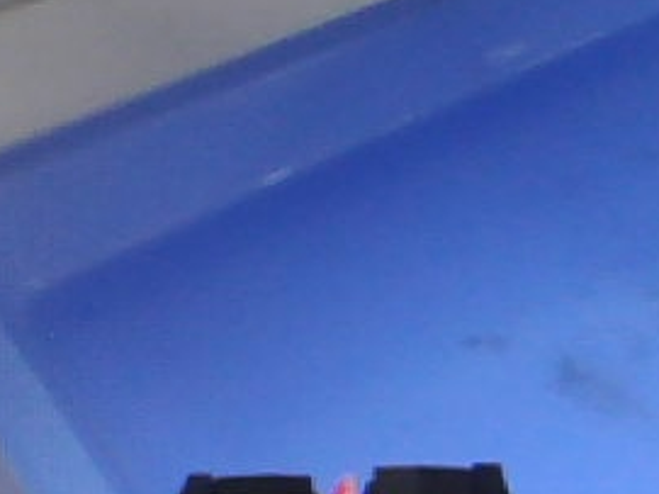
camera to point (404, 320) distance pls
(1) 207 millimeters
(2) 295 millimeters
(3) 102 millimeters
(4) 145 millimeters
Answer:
(2) 295 millimeters
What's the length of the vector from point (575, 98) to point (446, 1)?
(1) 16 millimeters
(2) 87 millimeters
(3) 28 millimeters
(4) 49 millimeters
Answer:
(4) 49 millimeters
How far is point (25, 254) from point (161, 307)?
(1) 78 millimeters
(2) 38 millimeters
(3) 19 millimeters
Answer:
(2) 38 millimeters
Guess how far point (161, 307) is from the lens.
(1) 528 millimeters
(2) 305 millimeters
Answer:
(2) 305 millimeters
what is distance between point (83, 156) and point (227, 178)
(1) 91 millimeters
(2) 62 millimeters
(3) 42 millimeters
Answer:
(3) 42 millimeters
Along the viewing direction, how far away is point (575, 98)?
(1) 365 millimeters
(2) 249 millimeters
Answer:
(1) 365 millimeters
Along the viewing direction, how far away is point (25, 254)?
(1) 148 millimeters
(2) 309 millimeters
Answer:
(2) 309 millimeters
